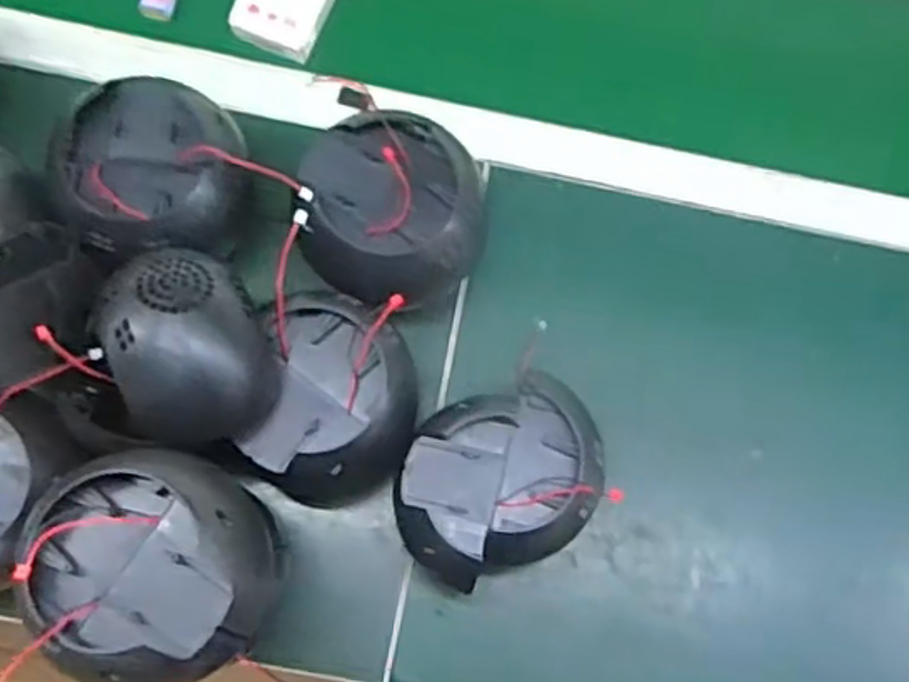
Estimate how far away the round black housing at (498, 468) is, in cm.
64.0
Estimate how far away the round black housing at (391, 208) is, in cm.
65.0
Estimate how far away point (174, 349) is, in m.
0.548
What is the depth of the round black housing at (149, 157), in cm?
64.2
